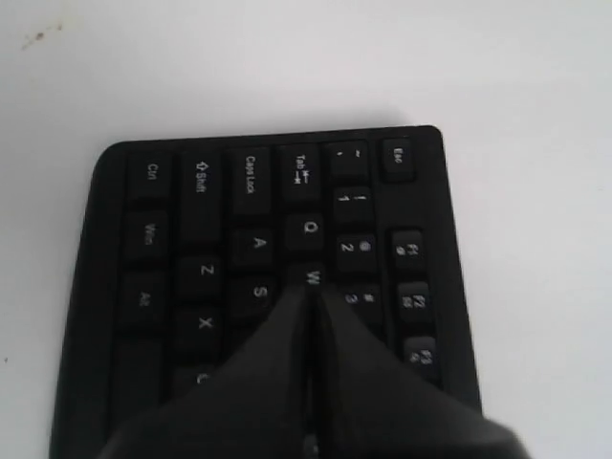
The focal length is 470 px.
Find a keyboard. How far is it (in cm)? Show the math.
Pixel: (201, 227)
Edges: (70, 304), (458, 255)
Size in pixels = sqrt((458 - 70)**2 + (304 - 255)**2) = 391 px
Physical size ~ 14.2 cm
Distance from the camera = focal length * physical size / size in pixels = 470 * 14.2 / 391 = 17.1 cm
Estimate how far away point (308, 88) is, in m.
0.213
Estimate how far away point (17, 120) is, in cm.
20.5
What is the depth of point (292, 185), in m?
0.177
